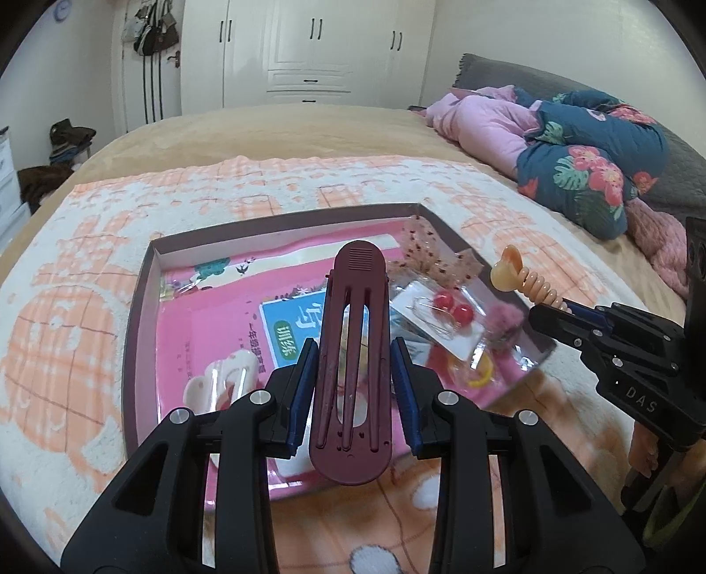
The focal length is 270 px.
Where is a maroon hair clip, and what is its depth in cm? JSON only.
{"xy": [349, 455], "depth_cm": 8.5}
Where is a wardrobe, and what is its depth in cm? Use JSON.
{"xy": [302, 68], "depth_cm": 185.8}
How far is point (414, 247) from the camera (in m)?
0.244
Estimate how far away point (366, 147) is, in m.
0.621
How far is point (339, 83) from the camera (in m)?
2.057
